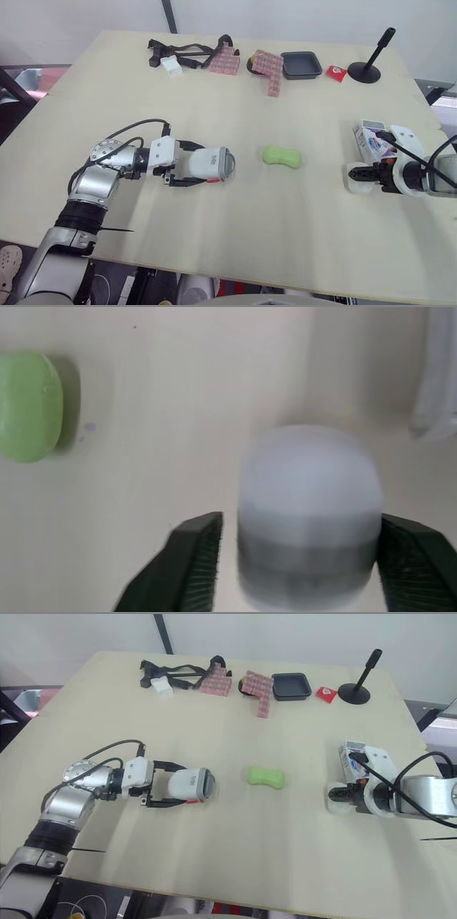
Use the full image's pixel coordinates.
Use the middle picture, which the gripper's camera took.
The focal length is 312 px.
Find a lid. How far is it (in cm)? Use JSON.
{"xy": [307, 511], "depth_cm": 7.9}
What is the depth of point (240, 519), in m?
0.088
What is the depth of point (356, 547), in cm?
8.2
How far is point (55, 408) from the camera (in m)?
0.146
